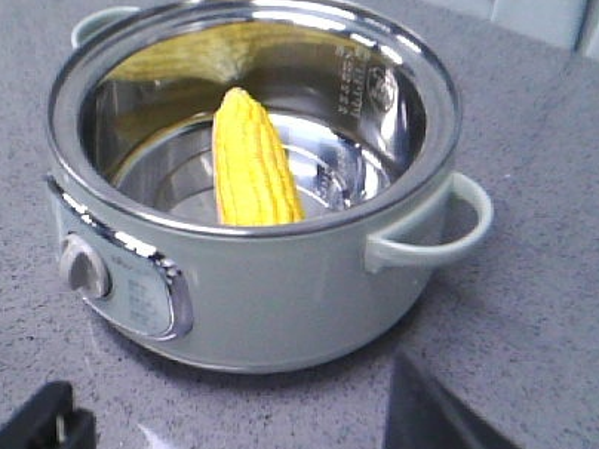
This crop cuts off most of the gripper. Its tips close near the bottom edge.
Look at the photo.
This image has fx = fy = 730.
### Quick check: fingertips to the yellow corn at (251, 166), along the approach axis, how far? (in centimetres) Just the number.
32.6

### to reach the yellow corn at (251, 166) do the jaws go right?
yep

### From the tips of the fingers, how far forward along the approach axis is the pot at (270, 291)? (in centimetres) Just the number.
23.1

### Where is the pot at (270, 291) left-right relative to the gripper fingers, and how far? (in centimetres)
right 2.0

